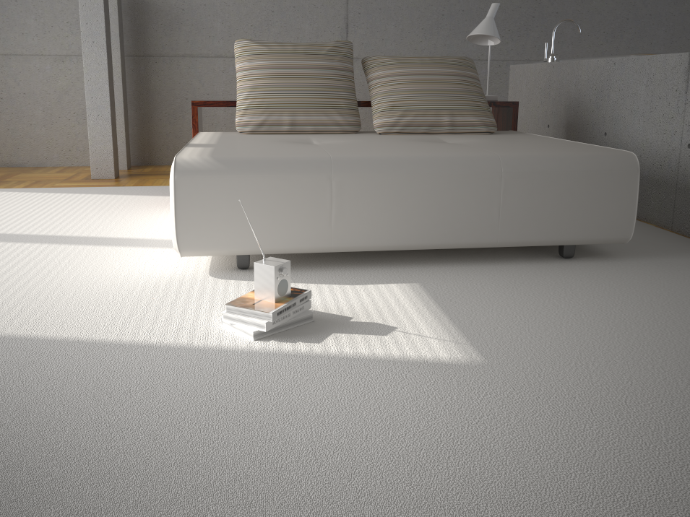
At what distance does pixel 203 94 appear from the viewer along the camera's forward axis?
6368 millimetres

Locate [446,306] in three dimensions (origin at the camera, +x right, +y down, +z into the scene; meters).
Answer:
(0.39, 0.18, 2.45)

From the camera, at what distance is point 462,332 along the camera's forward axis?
7.22ft

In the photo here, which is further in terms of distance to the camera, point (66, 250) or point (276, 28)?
point (276, 28)

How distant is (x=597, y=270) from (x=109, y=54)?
14.4 feet

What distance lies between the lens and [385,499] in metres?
1.34

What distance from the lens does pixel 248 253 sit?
9.22 ft

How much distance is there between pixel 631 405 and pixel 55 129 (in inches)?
238

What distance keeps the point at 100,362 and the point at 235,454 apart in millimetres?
681

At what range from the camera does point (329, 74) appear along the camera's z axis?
13.1 feet

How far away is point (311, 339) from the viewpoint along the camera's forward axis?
6.98 feet

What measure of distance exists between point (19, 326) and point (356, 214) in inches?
54.5

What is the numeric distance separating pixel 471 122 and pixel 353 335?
2244 mm

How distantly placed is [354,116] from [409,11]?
9.90 feet

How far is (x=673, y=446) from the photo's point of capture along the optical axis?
5.03ft

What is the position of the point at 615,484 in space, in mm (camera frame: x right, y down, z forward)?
(572, 475, 1393)

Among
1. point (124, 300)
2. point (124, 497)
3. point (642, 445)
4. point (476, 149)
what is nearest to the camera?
point (124, 497)

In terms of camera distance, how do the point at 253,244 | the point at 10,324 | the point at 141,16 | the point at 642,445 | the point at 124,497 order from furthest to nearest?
the point at 141,16
the point at 253,244
the point at 10,324
the point at 642,445
the point at 124,497

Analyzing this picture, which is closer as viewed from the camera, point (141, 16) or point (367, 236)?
point (367, 236)

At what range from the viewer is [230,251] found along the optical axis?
279 cm

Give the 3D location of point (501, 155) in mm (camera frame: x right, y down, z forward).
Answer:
(716, -470, 2896)

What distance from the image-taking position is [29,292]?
2.56m

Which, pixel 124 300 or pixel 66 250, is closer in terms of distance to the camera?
pixel 124 300
